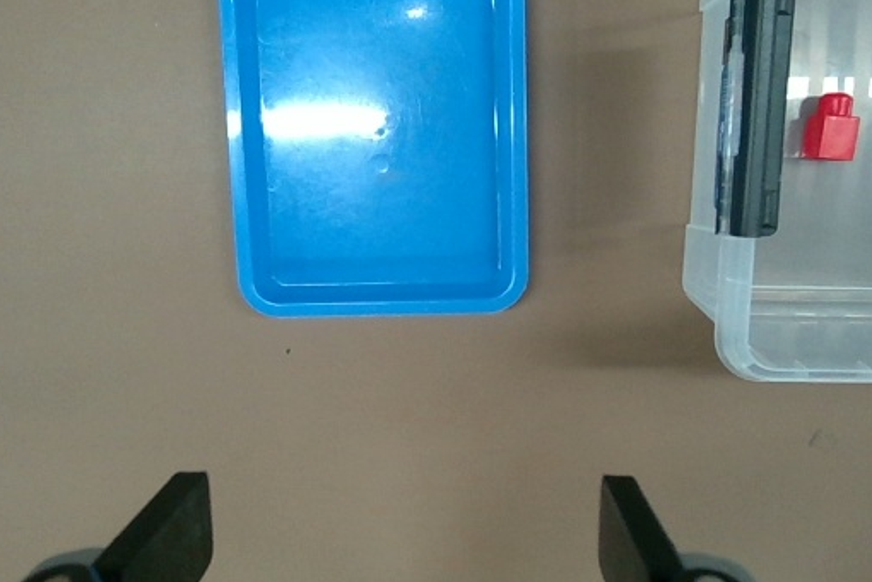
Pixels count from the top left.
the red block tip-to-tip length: 5.7 centimetres
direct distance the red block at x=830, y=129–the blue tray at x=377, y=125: 39.7 centimetres
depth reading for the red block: 56.6 centimetres
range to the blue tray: 61.1 centimetres
